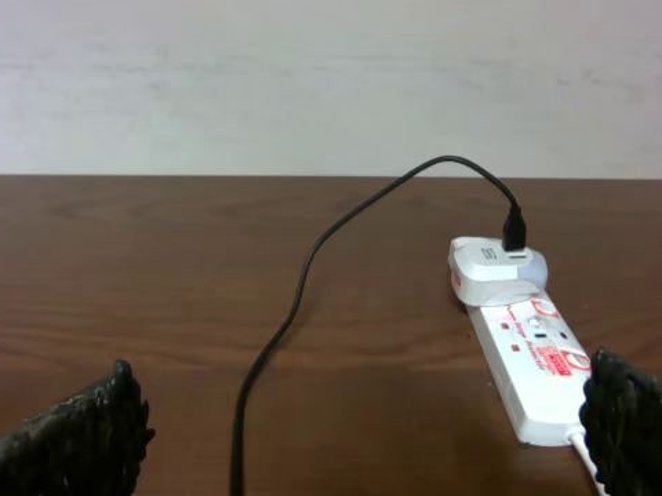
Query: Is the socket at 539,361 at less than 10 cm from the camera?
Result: no
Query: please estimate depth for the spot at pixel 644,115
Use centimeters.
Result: ~56.6 cm
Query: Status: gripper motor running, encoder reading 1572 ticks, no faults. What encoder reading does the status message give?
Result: The encoder reading is 1572 ticks.
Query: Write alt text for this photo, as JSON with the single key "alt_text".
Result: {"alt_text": "A black cable plugged into a white adapter on a white power strip, with dark gripper fingertips at the lower left and right edges."}
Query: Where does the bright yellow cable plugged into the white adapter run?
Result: The cable plugged into the white adapter is black, not yellow, and it arches over and runs down to the bottom edge of the photo.
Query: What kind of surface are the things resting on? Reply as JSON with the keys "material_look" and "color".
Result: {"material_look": "wood grain", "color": "brown"}
